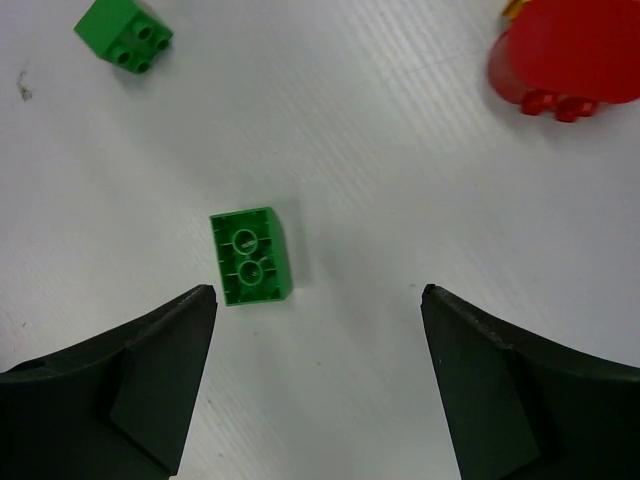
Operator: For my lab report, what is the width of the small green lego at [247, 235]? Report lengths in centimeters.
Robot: ~3.4 cm
